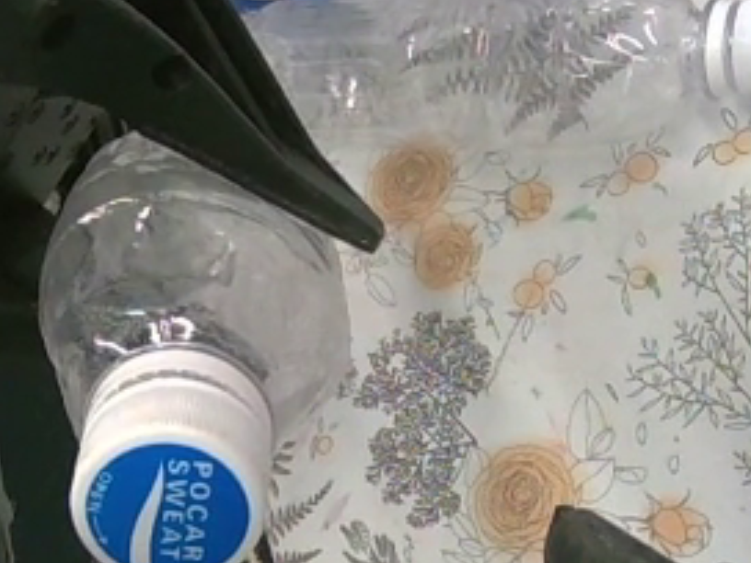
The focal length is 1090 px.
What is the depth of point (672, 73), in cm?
38.6
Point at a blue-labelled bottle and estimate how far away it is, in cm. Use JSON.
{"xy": [194, 324], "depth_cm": 18.9}
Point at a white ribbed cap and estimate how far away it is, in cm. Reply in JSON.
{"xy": [178, 434], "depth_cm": 15.7}
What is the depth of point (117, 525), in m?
0.161
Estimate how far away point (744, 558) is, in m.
0.338
